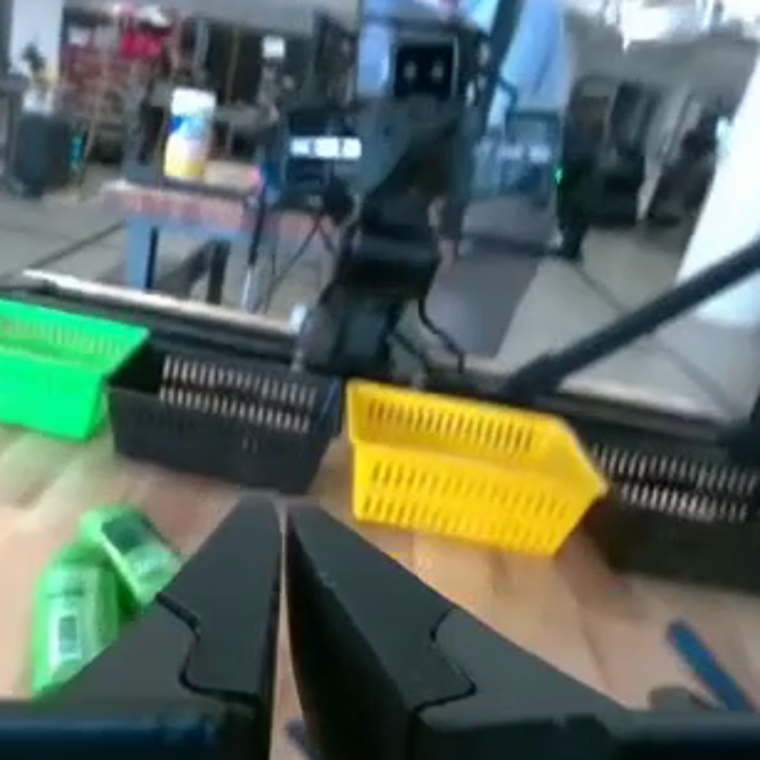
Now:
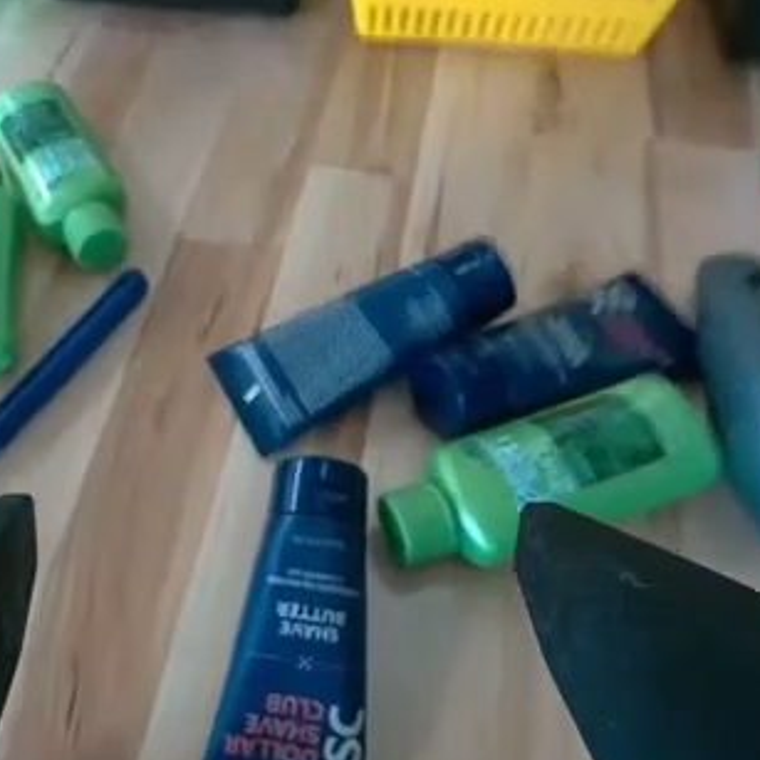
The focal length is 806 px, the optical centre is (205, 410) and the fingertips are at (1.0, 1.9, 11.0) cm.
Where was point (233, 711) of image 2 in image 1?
out of view
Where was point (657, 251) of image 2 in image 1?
[610, 685]
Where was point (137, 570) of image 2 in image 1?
out of view
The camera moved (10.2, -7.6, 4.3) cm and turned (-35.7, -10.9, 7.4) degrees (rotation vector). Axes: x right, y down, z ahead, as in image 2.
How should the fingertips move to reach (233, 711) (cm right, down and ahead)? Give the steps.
In image 1: out of view, so can't triangulate
Depth by eye ≈ 21.5 cm
Right of the camera = (x − centre x) × depth ÷ focal length = (233 − 205) × 21.5 ÷ 806 = 0.7 cm
Down from the camera = (y − centre y) × depth ÷ focal length = (711 − 410) × 21.5 ÷ 806 = 8.0 cm
From the fingertips = (right, down, depth) − fingertips = (0.7, 8.0, 21.5) − (1.0, 1.9, 11.0) = (-0.3, 6.1, 10.5) cm
Between the fingers? no
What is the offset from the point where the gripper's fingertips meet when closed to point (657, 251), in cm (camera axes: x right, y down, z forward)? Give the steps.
In image 1: (610, 685)
Lens distortion: small
Without the rotation = (610, 685) rotated by (35.7, 10.9, -7.4) degrees = (835, 92)
Shift in x = 835 − 657 = 178 px
Pixels from centre = 835 − 205 = 630 px
Depth = (focal length × move right − pixels from centre × move ahead) ÷ shift = (806 × 10.2 − 630 × 4.3) ÷ 178 = (8221.2 − 2709) ÷ 178 = 5512.2 ÷ 178 = 31.0 cm
Right of the camera = (x − centre x) × depth ÷ focal length = (657 − 205) × 31.0 ÷ 806 = 17.4 cm
Down from the camera = (y − centre y) × depth ÷ focal length = (251 − 410) × 31.0 ÷ 806 = -6.1 cm
From the fingertips = (right, down, depth) − fingertips = (17.4, -6.1, 31.0) − (1.0, 1.9, 11.0) = (16.4, -8.0, 20.0) cm
Between the fingers? no
